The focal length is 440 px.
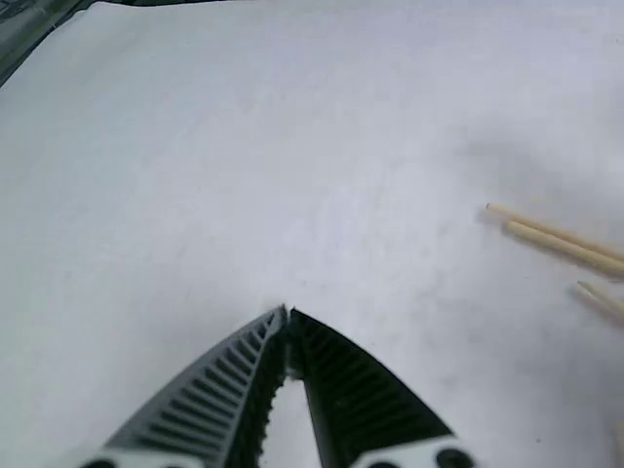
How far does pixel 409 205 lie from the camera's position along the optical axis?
218 mm

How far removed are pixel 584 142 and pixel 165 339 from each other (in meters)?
0.223

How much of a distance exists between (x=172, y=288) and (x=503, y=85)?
0.677ft

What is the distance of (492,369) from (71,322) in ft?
0.637

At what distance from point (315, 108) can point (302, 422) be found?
17.0 cm

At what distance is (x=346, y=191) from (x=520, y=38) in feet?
0.463

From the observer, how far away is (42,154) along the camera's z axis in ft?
0.931

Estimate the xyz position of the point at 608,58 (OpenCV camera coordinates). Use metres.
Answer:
(0.167, -0.093, 0.240)

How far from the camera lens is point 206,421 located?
0.087 m

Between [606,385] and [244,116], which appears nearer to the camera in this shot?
[606,385]

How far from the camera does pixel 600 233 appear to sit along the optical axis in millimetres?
195

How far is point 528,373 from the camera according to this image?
0.173 meters

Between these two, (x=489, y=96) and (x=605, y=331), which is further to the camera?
(x=489, y=96)

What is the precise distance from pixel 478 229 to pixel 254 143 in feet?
0.424

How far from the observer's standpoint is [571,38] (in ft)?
0.825

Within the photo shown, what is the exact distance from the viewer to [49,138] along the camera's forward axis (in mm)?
290

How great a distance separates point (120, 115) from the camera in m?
0.289

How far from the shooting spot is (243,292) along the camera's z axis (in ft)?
0.692

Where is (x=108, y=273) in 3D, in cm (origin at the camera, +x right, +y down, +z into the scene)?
(-10.0, 2.3, 23.0)

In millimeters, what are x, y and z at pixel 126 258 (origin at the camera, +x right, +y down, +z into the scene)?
(-92, 16, 233)
